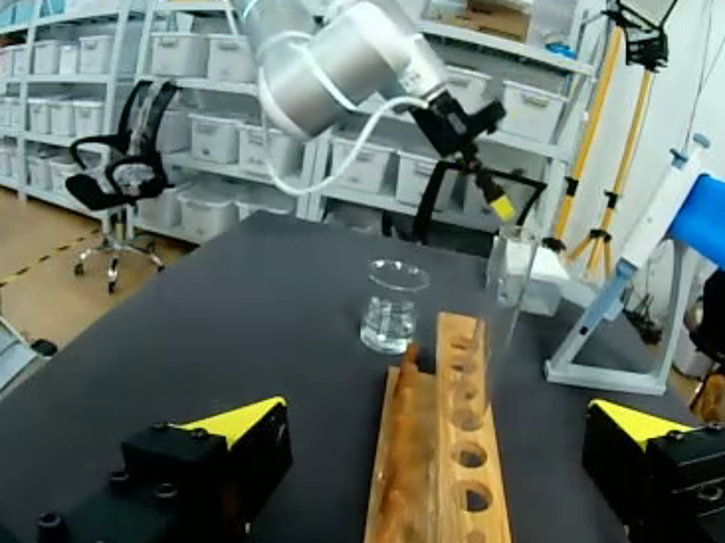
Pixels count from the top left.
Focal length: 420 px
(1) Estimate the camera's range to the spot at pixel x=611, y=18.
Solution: ~1.285 m
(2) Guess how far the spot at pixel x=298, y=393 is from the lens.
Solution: ~0.362 m
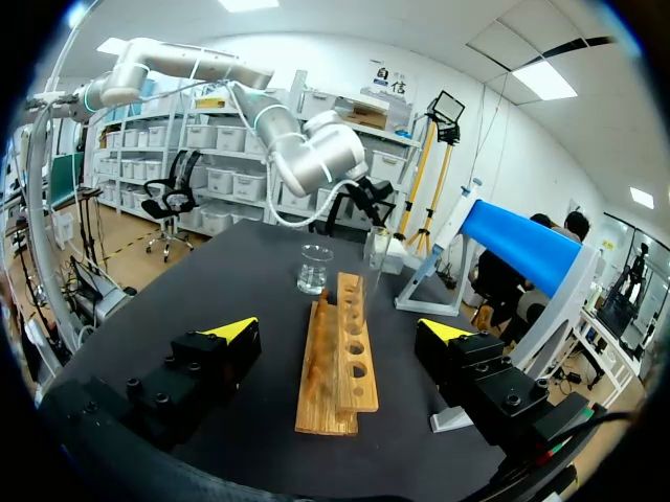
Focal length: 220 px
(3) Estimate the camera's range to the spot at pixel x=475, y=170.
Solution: ~2.174 m
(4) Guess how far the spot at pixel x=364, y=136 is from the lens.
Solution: ~2.056 m
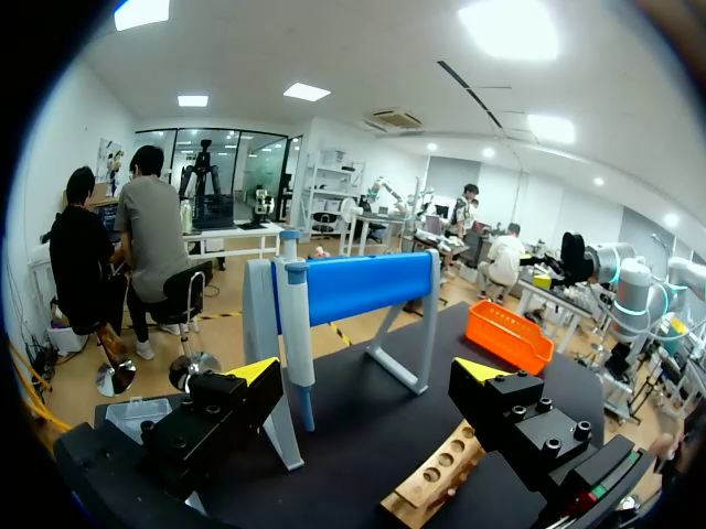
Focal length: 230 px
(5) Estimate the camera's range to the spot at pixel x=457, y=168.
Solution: ~5.312 m
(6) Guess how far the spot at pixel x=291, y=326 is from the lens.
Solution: ~0.195 m
